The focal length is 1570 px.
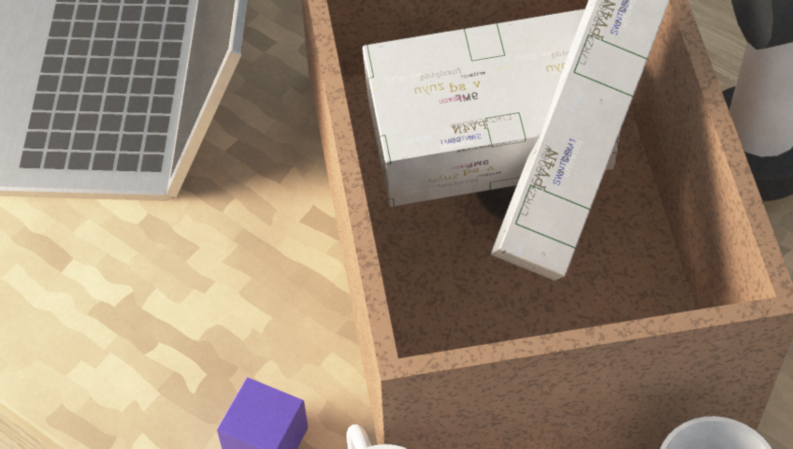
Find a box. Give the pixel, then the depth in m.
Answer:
[465,104], 1.044 m

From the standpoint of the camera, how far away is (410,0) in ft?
3.97

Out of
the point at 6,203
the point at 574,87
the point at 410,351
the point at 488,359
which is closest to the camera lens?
the point at 488,359

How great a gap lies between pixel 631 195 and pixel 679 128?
100 mm

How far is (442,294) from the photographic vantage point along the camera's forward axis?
3.800 ft

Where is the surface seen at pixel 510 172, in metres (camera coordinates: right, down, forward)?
(0.077, -0.035, 1.066)

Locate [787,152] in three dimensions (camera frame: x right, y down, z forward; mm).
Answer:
(295, -54, 1184)

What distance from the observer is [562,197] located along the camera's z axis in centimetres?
101.3

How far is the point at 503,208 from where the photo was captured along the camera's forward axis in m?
1.15

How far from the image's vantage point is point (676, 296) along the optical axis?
1.15 m

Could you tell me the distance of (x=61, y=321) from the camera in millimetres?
1155

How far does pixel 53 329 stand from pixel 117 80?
0.22 metres

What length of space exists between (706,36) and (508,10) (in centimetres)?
109.3

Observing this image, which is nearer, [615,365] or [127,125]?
[615,365]

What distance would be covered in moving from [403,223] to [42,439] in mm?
310

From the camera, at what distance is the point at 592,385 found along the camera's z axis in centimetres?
98.6

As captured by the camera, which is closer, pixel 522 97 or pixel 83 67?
pixel 522 97

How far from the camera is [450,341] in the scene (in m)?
1.14
